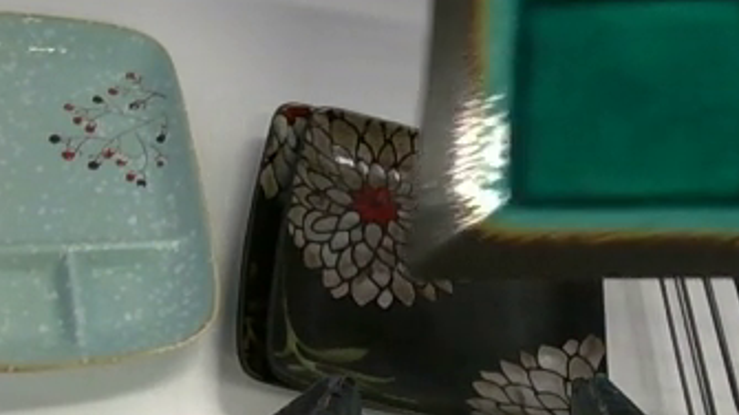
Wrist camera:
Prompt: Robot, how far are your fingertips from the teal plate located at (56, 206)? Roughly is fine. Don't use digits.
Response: Thirty-six centimetres

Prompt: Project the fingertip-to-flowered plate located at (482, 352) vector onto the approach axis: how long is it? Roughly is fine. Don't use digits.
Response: Twenty centimetres

